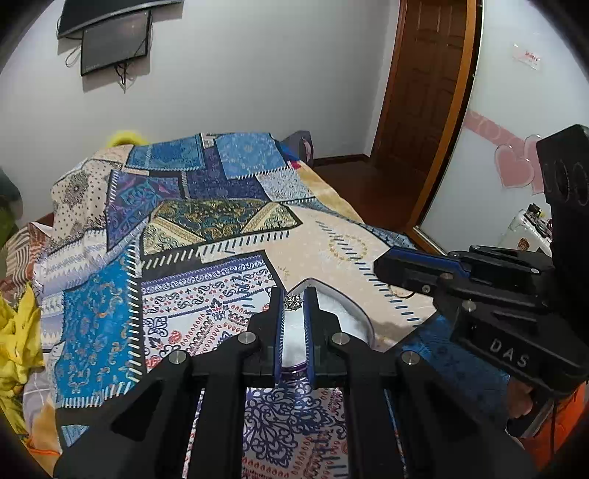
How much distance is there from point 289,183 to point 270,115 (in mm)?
1048

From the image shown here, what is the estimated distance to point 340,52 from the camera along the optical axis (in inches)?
50.74

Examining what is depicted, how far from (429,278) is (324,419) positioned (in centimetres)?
14.7

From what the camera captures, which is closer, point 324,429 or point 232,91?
point 324,429

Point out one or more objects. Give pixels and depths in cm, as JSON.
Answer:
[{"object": "patchwork quilt", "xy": [205, 228], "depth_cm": 30.8}]

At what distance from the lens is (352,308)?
0.20 metres

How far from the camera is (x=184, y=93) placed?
100.0 centimetres

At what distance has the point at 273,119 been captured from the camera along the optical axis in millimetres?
1442

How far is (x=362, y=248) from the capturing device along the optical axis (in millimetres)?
309

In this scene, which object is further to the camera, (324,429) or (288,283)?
(288,283)

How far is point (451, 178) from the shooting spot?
954 mm

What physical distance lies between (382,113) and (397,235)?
76.21 inches

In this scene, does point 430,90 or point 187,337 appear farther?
point 430,90

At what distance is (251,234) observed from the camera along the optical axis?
31.9 centimetres

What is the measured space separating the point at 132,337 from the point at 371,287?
0.907 ft

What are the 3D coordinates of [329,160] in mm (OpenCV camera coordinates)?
(316, -712, 1989)

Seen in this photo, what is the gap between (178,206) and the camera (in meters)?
0.33

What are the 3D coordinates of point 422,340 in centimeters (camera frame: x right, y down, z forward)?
(13.4, 10.8, 19.3)
